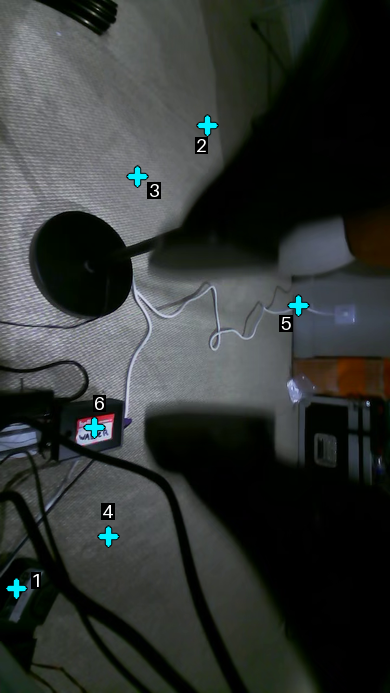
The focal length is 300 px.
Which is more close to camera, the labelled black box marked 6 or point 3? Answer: The labelled black box marked 6.
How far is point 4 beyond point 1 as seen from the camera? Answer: 6.6 in.
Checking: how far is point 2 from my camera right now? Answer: 40.1 in.
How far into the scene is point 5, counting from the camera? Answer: 64.6 in.
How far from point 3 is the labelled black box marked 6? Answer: 25.2 in.
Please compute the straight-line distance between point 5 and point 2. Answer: 38.5 in.
